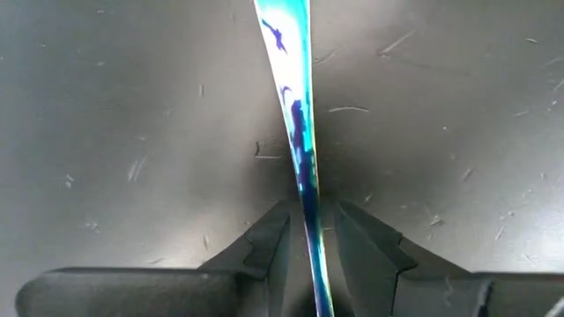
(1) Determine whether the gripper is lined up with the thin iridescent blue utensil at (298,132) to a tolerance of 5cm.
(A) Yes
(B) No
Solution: (A)
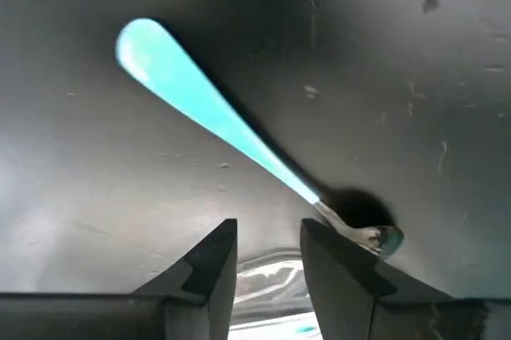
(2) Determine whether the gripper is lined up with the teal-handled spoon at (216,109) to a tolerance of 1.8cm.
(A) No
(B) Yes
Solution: (A)
